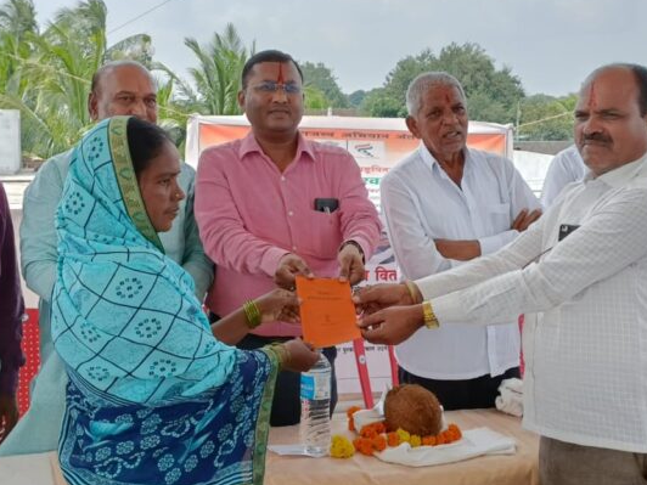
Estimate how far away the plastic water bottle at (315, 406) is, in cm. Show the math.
Endpoints: (319, 355), (317, 457)
Actual span ≈ 35.7 cm
Span in the image = √((319 − 317)² + (457 − 355)²) = 102 px
Focal length ≈ 790 px
Distance = focal length × actual span ÷ span in the image = 790 × 35.7 ÷ 102 = 276.5 cm
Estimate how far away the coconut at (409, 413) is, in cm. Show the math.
Endpoints: (382, 410), (443, 410)
Actual span ≈ 21.5 cm
Span in the image = 443 − 382 = 61 px
Distance = focal length × actual span ÷ span in the image = 790 × 21.5 ÷ 61 = 278.4 cm
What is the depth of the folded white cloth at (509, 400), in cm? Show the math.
Endpoints: (512, 378), (512, 416)
Actual span ≈ 15.8 cm
Span in the image = 416 − 378 = 38 px
Distance = focal length × actual span ÷ span in the image = 790 × 15.8 ÷ 38 = 328.5 cm
